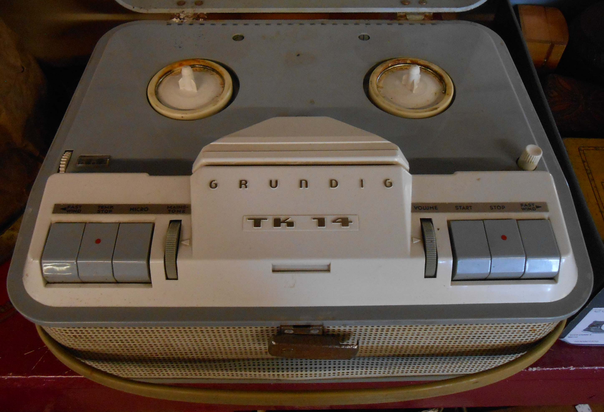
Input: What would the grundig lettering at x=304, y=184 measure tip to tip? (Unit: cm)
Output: around 11.4 centimeters
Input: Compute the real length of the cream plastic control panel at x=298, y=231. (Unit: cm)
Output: I make the cream plastic control panel at x=298, y=231 about 32.5 centimeters.
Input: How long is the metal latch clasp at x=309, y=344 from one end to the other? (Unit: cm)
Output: It's 5.6 centimeters long.
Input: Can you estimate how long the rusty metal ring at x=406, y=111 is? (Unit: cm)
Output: Approximately 6.4 centimeters.
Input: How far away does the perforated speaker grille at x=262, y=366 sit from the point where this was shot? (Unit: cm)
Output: About 41.1 centimeters from the camera.
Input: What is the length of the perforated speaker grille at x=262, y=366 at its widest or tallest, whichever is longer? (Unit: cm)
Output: It measures roughly 34.0 centimeters.
